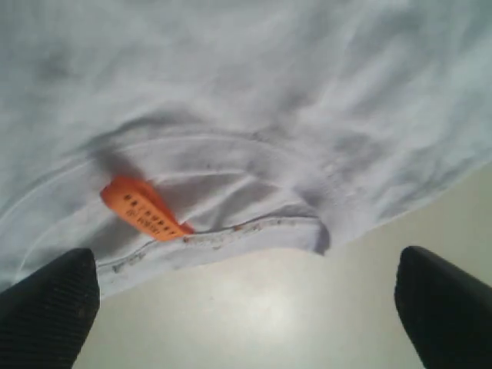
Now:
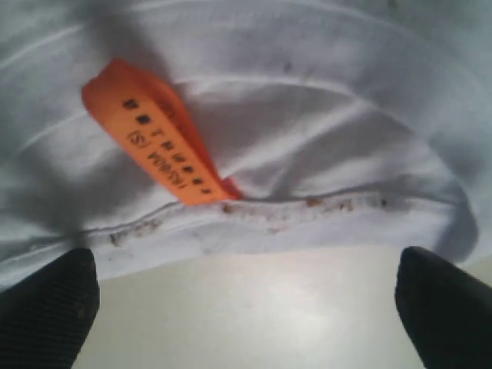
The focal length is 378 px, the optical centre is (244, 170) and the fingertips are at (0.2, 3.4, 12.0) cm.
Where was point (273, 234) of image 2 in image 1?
[216, 250]
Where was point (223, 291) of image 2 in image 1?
[192, 291]
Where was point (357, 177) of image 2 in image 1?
[260, 211]
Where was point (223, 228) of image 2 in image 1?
[184, 252]
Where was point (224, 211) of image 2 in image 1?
[183, 241]
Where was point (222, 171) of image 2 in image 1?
[180, 220]
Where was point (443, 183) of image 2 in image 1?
[307, 208]
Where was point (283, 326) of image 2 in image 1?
[237, 308]
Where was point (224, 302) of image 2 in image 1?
[194, 299]
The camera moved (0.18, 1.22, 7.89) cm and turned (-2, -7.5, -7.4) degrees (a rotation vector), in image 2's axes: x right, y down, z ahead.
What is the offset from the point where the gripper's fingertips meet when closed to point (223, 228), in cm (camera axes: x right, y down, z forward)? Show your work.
Match in image 1: (184, 252)
Lens distortion: small
With the camera's turn undone = (184, 252) rotated by (2, 7.5, 7.4) degrees = (225, 232)
Shift in y = 232 - 228 = 4 px, too small to triangulate
Depth by eye ≈ 12.5 cm
Right of the camera = (x - centre x) · depth / focal length = (223 - 244) · 12.5 / 378 = -0.7 cm
Down from the camera = (y - centre y) · depth / focal length = (228 - 170) · 12.5 / 378 = 1.9 cm
Offset = (right, down, depth) - fingertips = (-0.7, 1.9, 12.5) - (0.2, 3.4, 12.0) = (-0.9, -1.5, 0.5) cm
Is that point where the fingertips would close? maybe
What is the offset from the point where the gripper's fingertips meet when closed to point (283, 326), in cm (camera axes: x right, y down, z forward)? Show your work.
Match in image 1: (237, 308)
Lens distortion: small
With the camera's turn undone = (237, 308) rotated by (2, 7.5, 7.4) degrees = (270, 295)
Shift in y = 295 - 326 = -31 px
Pixels from centre = 295 - 170 = 125 px
Depth = (focal length · move down - pixels from centre · move ahead) / shift = (378 · 1.22 - 125 · 7.89) / (-31) = (461.16 - 986.25) / (-31) = -525.09 / (-31) = 16.9 cm
Right of the camera = (x - centre x) · depth / focal length = (283 - 244) · 16.9 / 378 = 1.7 cm
Down from the camera = (y - centre y) · depth / focal length = (326 - 170) · 16.9 / 378 = 7.0 cm
Offset = (right, down, depth) - fingertips = (1.7, 7.0, 16.9) - (0.2, 3.4, 12.0) = (1.5, 3.6, 4.9) cm
Is that point where the fingertips would close? no
